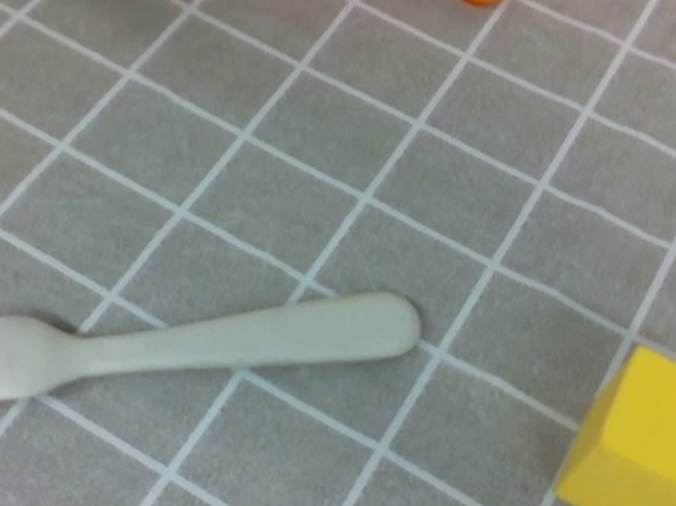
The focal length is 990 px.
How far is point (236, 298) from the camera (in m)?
0.306
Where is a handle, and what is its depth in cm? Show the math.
Location: (370, 326)
Edges: (80, 359), (417, 321)
Size in pixels = sqrt((417 - 80)**2 + (359 - 321)**2) = 339 px
Physical size ~ 10.0 cm
Distance = focal length * physical size / size in pixels = 990 * 10.0 / 339 = 29.2 cm
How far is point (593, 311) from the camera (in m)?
0.315
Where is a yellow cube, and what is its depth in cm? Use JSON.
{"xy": [662, 444], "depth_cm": 25.5}
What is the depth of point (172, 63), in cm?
34.9
